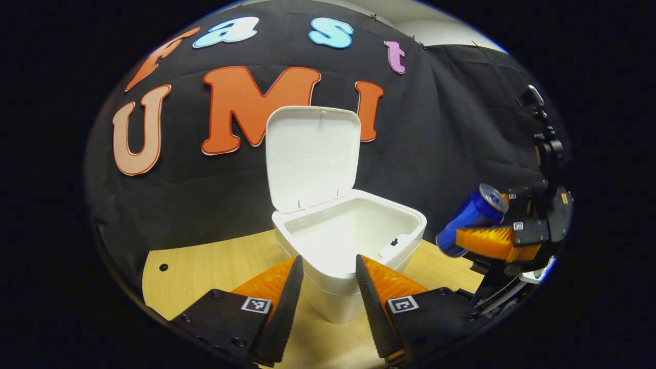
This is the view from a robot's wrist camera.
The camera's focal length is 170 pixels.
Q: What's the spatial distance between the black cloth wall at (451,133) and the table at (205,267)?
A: 1121 mm
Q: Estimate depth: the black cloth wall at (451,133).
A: 511 mm
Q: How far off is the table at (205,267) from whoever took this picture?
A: 394 mm
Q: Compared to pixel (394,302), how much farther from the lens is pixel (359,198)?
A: 304 mm
